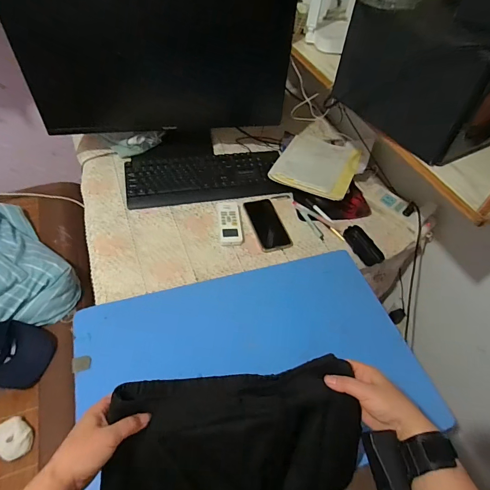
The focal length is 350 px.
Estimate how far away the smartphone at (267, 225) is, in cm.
86.8
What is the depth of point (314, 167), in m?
0.962
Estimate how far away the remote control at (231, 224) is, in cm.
86.1
